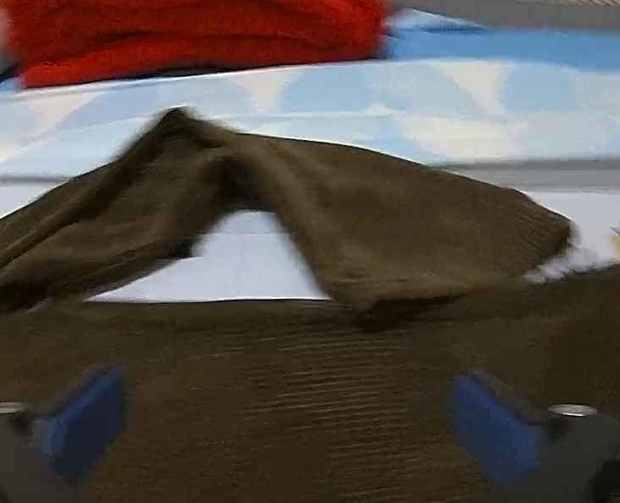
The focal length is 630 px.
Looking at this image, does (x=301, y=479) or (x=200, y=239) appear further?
(x=200, y=239)

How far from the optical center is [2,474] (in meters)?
0.072

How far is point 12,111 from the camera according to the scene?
2.793ft

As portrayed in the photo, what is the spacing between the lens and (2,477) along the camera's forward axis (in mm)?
71

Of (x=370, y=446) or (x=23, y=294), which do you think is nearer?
(x=370, y=446)

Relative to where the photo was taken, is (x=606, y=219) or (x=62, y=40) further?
(x=62, y=40)

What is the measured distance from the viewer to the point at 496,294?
489 mm

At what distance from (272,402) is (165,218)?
0.228 meters

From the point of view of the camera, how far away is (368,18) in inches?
33.66

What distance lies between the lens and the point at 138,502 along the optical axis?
1.171 ft

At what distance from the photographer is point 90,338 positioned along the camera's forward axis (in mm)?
471

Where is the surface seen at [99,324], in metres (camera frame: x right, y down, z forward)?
(-0.167, 0.059, 0.481)

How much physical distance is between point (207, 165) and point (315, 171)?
0.114 meters

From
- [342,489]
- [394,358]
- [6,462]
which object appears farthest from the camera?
[394,358]

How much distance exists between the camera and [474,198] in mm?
591

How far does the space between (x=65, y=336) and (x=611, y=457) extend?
0.459m

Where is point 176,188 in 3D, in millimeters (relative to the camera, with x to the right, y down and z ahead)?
(-128, -60, 594)

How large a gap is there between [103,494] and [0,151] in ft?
1.786

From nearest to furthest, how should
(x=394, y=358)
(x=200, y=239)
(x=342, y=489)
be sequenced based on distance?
(x=342, y=489)
(x=394, y=358)
(x=200, y=239)

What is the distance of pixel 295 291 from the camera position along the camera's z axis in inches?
20.70

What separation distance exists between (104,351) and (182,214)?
164 millimetres

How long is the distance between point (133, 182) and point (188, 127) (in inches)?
3.56

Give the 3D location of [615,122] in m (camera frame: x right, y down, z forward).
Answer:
(0.402, -0.166, 0.747)
